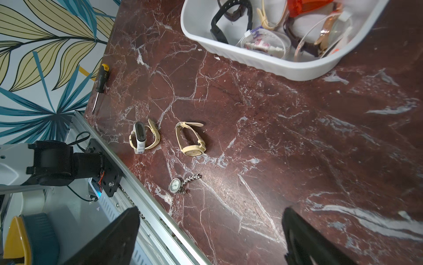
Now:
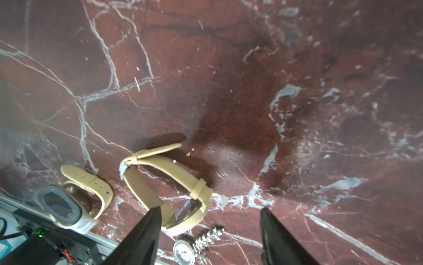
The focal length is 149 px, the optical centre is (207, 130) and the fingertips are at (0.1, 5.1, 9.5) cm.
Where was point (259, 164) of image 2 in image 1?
[227, 144]
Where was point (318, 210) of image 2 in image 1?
[243, 172]
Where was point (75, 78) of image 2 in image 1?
[179, 89]
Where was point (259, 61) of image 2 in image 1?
[238, 106]
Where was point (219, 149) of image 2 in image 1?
[216, 133]
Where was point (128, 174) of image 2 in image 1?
[177, 129]
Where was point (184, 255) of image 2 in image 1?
[174, 187]
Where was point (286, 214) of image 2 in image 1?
[230, 172]
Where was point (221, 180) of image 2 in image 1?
[211, 147]
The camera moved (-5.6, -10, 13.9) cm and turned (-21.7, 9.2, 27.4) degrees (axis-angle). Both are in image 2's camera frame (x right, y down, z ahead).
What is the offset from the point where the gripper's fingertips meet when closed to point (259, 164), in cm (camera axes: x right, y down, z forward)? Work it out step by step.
Same point in image 1: (227, 144)
Lens distortion: small
With the camera's turn undone = (227, 144) rotated by (21.7, -9.2, -27.4) degrees = (195, 83)
Parallax in y = 83 - 164 = -81 px
Pixels from centre = 83 - 130 = -47 px
Depth = (focal length · move down - pixels from centre · move ahead) / parallax = (149 · (-10) - (-47) · 13.9) / (-81) = (-1490 - (-653.3)) / (-81) = -836.7 / (-81) = 10.3 cm
Right of the camera ≈ 3.6 cm
Down from the camera ≈ 2.2 cm
Offset = (right, down, depth) - fingertips = (3.6, 2.2, 10.3) - (0.1, 5.1, 9.5) = (3.5, -2.9, 0.8) cm
Between the fingers? no
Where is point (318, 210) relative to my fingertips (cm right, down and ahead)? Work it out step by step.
Same point in image 1: (243, 172)
Lens distortion: small
With the camera's turn undone = (243, 172) rotated by (21.7, -9.2, -27.4) degrees = (220, 101)
Parallax in y = 101 - 210 = -109 px
Pixels from centre = 101 - 130 = -29 px
Depth = (focal length · move down - pixels from centre · move ahead) / parallax = (149 · (-10) - (-29) · 13.9) / (-109) = (-1490 - (-403.1)) / (-109) = -1086.9 / (-109) = 10.0 cm
Right of the camera ≈ 7.5 cm
Down from the camera ≈ 5.0 cm
Offset = (right, down, depth) - fingertips = (7.5, 5.0, 10.0) - (0.1, 5.1, 9.5) = (7.4, -0.1, 0.5) cm
Between the fingers? no
